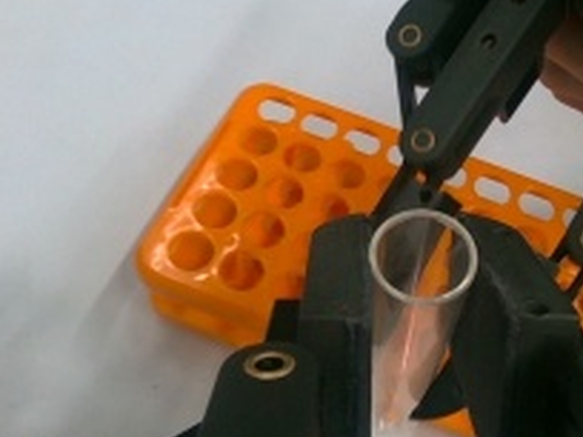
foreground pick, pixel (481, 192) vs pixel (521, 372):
Pixel (521, 372)
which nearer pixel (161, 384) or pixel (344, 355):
Pixel (344, 355)
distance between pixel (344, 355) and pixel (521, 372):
0.9 inches
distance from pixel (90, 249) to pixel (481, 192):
7.7 inches
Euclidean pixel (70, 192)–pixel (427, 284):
10.3 inches
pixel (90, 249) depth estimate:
12.3 inches
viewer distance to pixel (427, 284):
4.3 inches
